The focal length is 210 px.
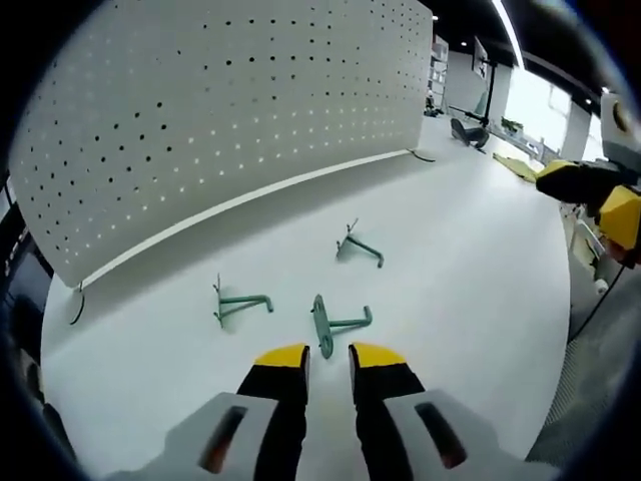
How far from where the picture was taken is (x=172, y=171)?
17.6cm

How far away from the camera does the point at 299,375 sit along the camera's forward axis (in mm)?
73

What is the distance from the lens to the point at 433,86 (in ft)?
9.826

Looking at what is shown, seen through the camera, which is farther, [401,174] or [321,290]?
[401,174]

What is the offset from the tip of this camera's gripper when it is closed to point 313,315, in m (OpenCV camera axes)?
(-0.006, -0.001, 0.019)

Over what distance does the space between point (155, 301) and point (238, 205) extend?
15.6cm

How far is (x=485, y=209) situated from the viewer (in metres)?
0.271

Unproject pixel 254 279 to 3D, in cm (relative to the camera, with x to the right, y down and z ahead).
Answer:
(-6.1, 2.9, 17.4)

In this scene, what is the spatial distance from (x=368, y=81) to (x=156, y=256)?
376 mm

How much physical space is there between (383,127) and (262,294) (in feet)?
1.113

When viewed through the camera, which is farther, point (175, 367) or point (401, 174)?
point (401, 174)

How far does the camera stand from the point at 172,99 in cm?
12.9

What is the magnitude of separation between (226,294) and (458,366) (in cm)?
19.5

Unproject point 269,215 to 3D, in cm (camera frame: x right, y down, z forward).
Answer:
(-6.5, -3.4, 23.8)

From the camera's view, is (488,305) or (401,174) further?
(401,174)

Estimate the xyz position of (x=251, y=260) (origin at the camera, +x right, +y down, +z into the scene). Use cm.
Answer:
(-6.9, 1.4, 19.0)

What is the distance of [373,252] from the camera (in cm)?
19.4

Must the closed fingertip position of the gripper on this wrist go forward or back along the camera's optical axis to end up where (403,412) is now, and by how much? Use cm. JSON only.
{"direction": "back", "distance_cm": 7.5}

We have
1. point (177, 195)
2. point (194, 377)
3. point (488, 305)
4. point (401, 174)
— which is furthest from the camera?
point (401, 174)

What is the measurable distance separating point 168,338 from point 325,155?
0.301 metres

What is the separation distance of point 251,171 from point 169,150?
0.358 feet

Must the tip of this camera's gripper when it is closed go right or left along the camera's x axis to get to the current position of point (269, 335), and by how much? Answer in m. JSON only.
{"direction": "left", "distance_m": 0.038}

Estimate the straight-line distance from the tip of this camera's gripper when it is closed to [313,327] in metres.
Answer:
0.024

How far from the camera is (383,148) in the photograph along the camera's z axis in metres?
0.366

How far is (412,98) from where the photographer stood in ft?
1.057

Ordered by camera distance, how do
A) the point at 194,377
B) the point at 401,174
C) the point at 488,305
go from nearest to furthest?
the point at 194,377
the point at 488,305
the point at 401,174

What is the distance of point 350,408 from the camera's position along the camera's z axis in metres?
0.103
